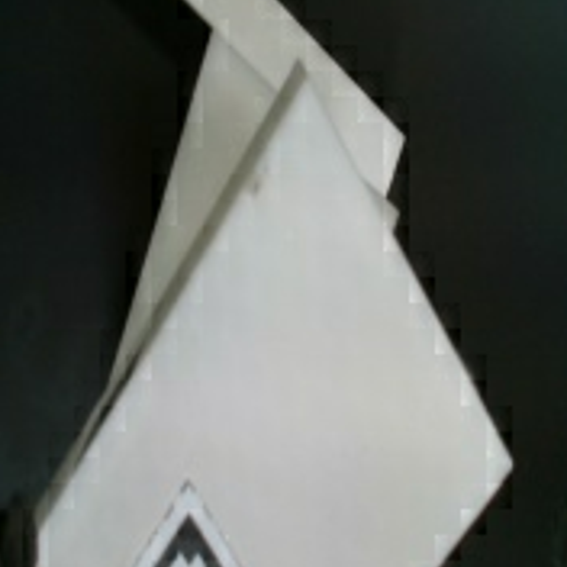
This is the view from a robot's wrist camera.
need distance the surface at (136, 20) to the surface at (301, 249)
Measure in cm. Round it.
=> 19 cm
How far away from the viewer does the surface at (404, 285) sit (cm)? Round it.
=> 9 cm
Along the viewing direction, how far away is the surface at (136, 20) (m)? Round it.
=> 0.25 m
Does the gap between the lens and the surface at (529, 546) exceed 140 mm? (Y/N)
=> Y
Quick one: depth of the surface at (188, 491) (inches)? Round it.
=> 4 in
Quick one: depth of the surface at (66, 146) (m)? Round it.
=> 0.25 m
